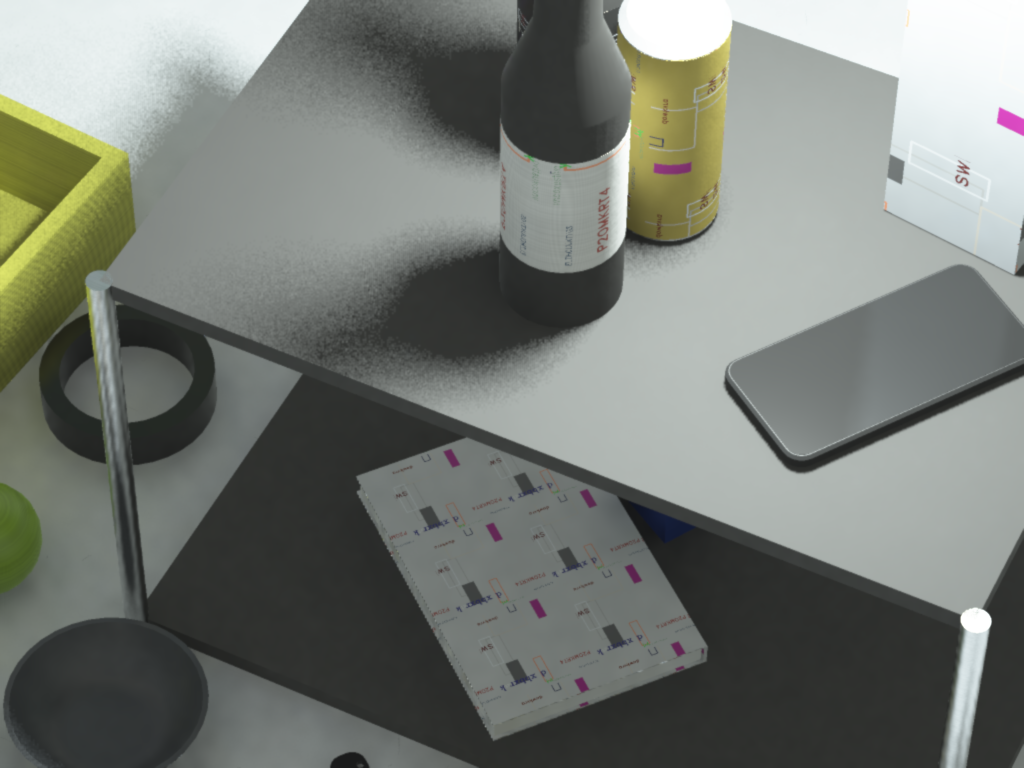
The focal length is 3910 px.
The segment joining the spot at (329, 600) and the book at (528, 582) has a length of 0.1 m.
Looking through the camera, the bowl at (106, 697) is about 2.1 m away.
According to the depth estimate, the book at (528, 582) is 2.1 m from the camera.
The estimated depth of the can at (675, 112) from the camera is 1.8 m.
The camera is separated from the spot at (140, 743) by 2.1 m.
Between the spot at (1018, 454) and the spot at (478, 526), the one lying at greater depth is the spot at (478, 526).
